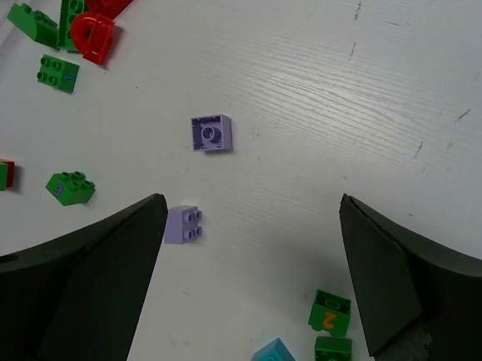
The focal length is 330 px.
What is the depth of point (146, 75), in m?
0.34
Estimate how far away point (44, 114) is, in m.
0.38
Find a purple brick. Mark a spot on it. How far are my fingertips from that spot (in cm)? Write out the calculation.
Where the fingertips would meet: pixel (252, 202), depth: about 14.9 cm
Purple brick: pixel (182, 225), depth: about 30.2 cm
Forward = object depth - fingertip depth = 30.2 - 14.9 = 15.3 cm
Right of the fingertips: about -7.1 cm
Down from the fingertips: about 3.8 cm
Straight-line distance = sqrt(forward^2 + right^2 + down^2) = sqrt(15.3^2 + (-7.1)^2 + 3.8^2) = 17.3 cm
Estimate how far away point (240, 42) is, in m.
0.32
